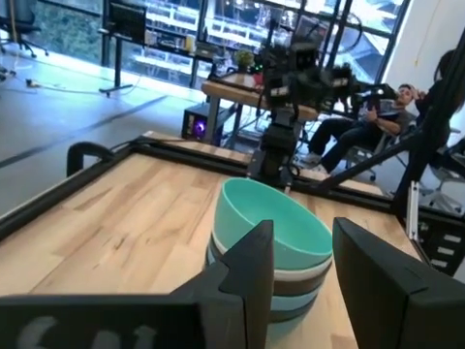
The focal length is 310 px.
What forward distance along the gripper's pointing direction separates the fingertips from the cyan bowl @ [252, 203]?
Close to 28.8 cm.

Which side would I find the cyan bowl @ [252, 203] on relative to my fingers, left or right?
Left for the cyan bowl @ [252, 203].

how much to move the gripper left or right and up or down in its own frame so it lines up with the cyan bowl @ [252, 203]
Move the gripper 3.9 cm left and 12.1 cm down.

